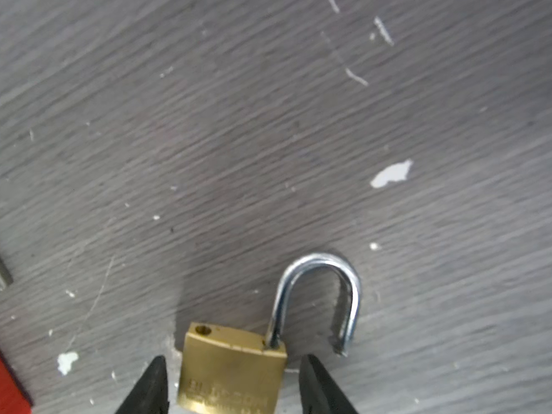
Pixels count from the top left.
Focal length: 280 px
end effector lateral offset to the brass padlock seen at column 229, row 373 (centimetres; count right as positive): -0.1
